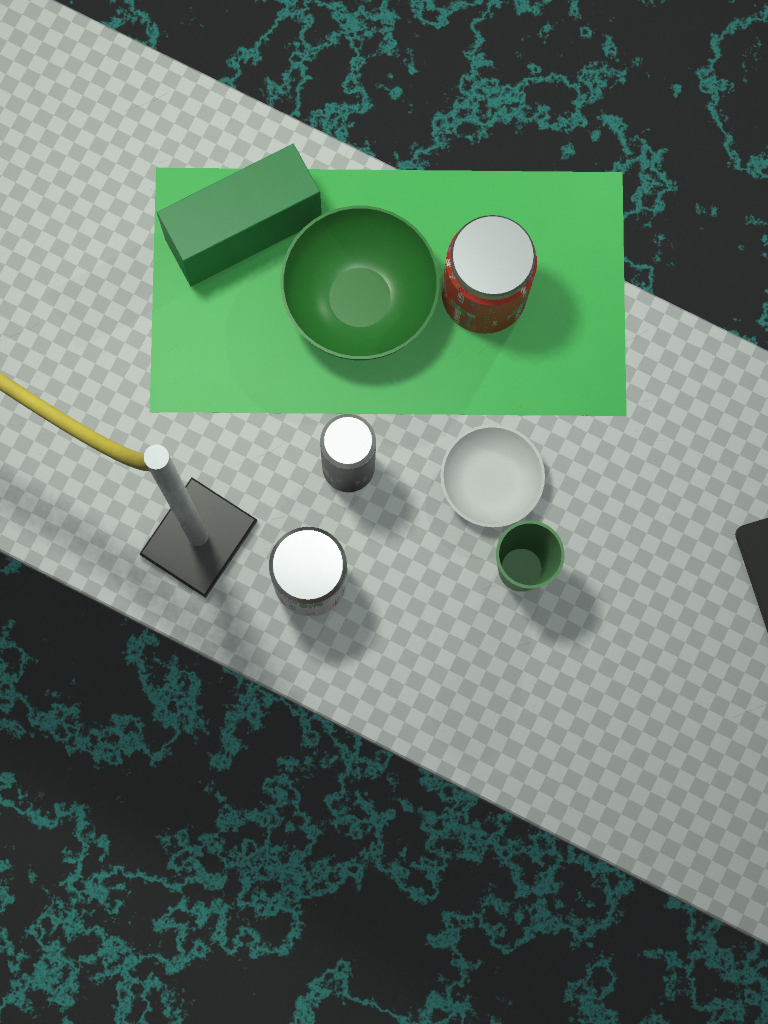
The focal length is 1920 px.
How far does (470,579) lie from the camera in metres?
1.92

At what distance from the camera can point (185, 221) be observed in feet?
6.18

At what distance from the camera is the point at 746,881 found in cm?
187.6

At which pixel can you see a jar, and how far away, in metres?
(488,274), 1.836 metres

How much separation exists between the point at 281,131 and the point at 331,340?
235mm

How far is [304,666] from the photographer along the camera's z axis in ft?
6.25

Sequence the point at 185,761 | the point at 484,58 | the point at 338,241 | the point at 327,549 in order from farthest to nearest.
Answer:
the point at 484,58, the point at 185,761, the point at 338,241, the point at 327,549

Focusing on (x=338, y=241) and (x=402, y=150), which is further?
(x=402, y=150)

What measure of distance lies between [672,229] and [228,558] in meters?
1.12

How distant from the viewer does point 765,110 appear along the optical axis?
109.80 inches

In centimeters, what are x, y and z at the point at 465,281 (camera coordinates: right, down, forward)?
(7.8, -22.1, 183.5)

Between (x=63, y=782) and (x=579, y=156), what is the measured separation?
1.15 meters

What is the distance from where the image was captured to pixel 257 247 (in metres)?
1.96

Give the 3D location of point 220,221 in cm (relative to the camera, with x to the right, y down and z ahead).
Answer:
(-16.1, -28.6, 188.5)

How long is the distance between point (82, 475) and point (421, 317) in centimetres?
37.7

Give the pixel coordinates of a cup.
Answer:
(529, 555)

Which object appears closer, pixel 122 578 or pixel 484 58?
pixel 122 578

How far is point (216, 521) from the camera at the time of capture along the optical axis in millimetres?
1912

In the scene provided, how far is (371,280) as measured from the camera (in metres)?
1.97
